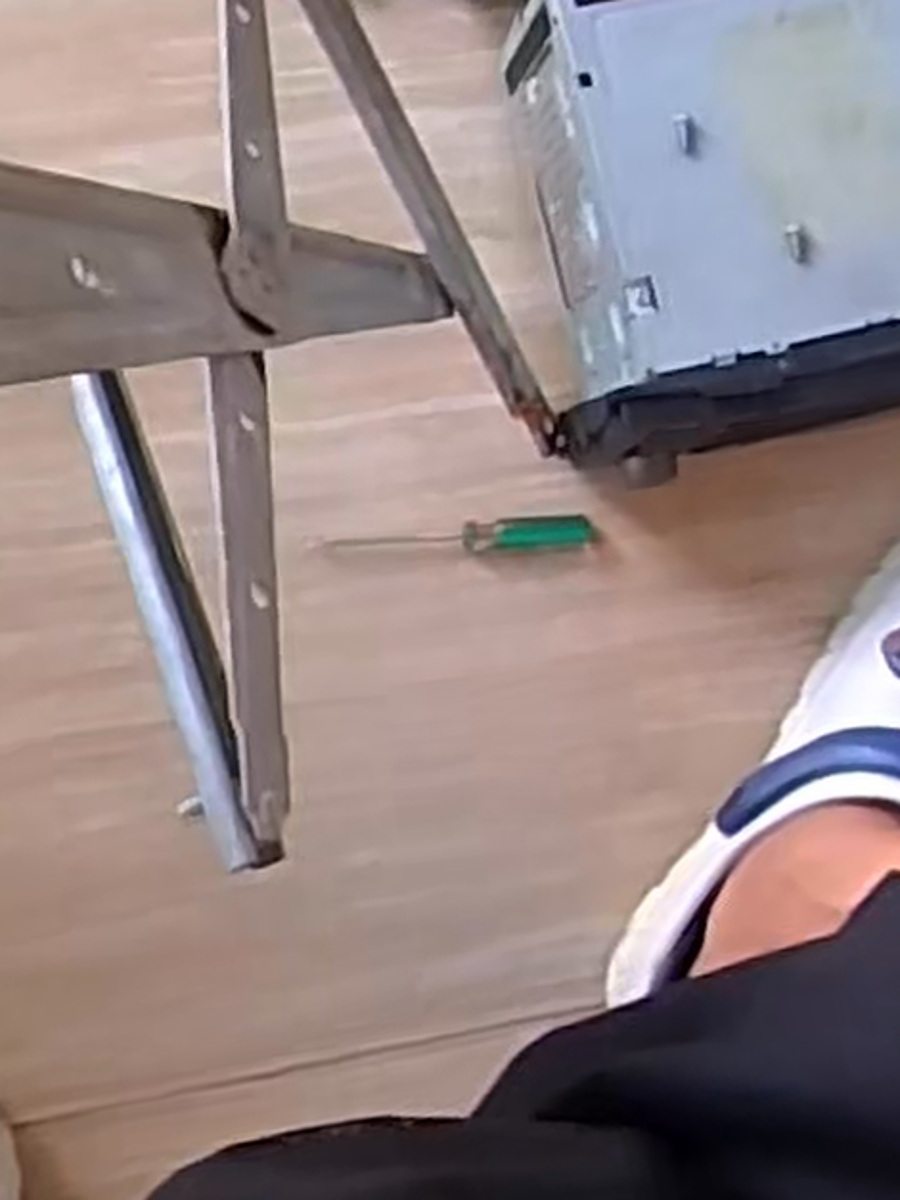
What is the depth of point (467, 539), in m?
0.627
